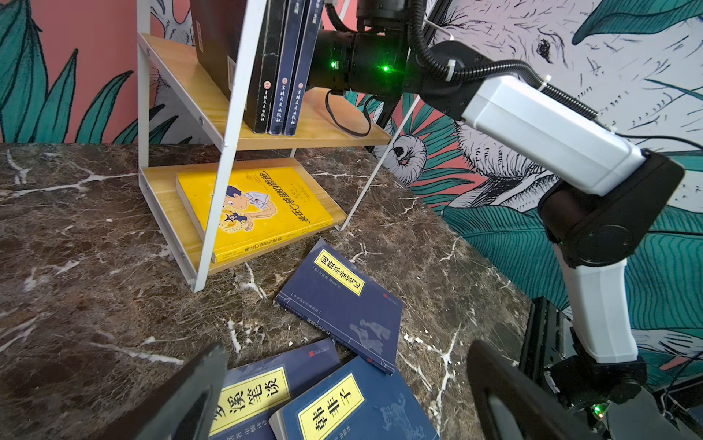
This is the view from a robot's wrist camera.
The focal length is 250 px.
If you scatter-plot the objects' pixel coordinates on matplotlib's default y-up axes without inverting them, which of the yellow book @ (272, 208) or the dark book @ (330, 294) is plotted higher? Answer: the dark book
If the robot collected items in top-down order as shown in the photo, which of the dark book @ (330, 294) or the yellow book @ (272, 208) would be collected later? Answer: the dark book
